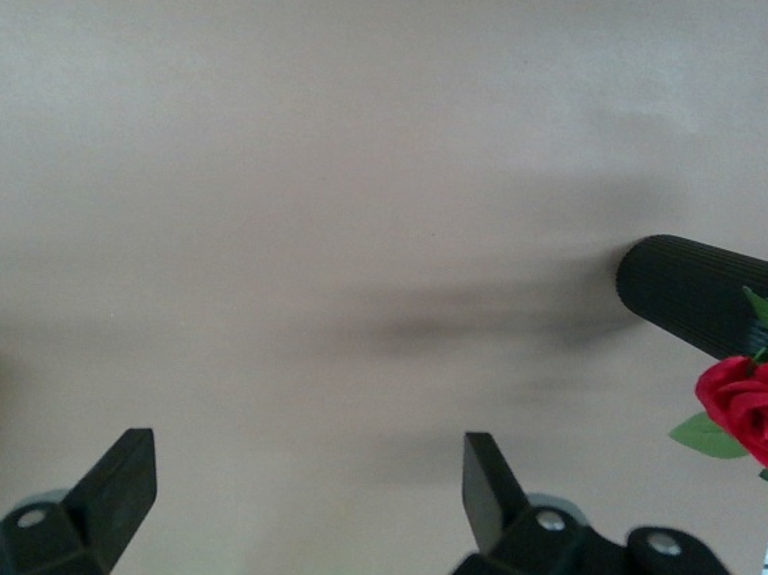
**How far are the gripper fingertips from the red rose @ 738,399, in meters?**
approximately 0.208 m

